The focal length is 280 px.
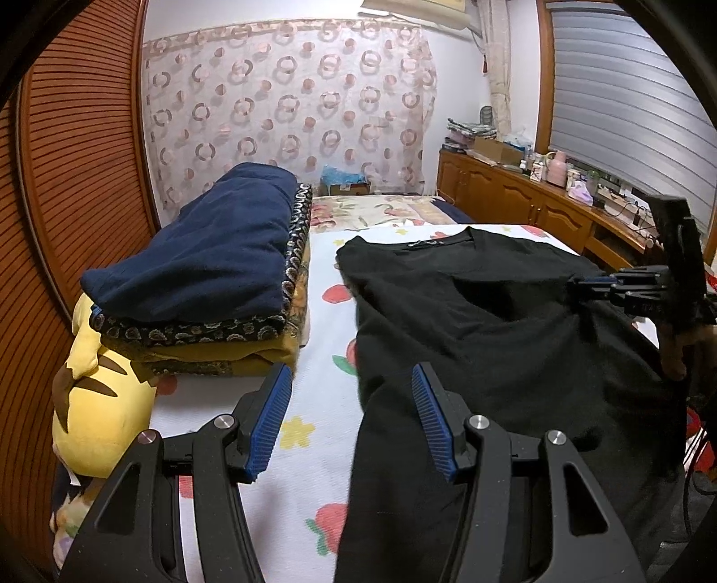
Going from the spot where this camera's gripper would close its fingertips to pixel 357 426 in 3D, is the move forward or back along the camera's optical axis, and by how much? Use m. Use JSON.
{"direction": "forward", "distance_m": 0.042}

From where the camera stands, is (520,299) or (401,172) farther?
(401,172)

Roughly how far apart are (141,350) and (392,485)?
197 mm

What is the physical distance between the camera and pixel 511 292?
27.7 centimetres

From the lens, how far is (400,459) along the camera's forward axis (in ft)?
0.463

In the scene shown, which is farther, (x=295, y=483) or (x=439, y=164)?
(x=439, y=164)

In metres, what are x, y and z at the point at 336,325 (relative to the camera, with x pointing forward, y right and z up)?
(0.244, -0.012, -0.021)

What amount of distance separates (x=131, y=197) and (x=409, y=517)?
1.196 metres

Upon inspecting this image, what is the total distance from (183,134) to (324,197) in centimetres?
123.6

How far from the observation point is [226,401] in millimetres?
176

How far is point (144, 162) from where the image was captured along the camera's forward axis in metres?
0.809

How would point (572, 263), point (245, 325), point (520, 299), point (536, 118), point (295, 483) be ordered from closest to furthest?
point (295, 483) < point (245, 325) < point (520, 299) < point (572, 263) < point (536, 118)

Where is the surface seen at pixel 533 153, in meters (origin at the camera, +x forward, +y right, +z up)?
(1.436, 1.297, 1.050)

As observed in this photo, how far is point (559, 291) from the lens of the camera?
27.3 centimetres

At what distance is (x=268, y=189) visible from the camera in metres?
0.257

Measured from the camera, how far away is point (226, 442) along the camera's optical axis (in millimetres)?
69

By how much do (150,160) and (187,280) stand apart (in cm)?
215.5

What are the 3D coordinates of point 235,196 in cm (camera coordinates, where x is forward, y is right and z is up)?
(23.5, -10.9, 10.1)

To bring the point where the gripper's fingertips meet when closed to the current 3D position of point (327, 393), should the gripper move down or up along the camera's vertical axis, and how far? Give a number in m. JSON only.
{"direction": "down", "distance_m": 0.030}

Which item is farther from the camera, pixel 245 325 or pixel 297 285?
pixel 297 285

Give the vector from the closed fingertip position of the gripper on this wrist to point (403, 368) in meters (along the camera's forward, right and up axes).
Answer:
(0.067, 0.039, -0.014)

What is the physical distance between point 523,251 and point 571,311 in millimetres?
151

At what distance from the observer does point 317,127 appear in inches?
66.93

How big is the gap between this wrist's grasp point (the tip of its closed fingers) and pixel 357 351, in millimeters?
87

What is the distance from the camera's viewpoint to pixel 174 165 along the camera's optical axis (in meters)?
1.549

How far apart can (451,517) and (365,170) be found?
2.163 m

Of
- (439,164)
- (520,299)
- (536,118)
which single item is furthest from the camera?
(439,164)
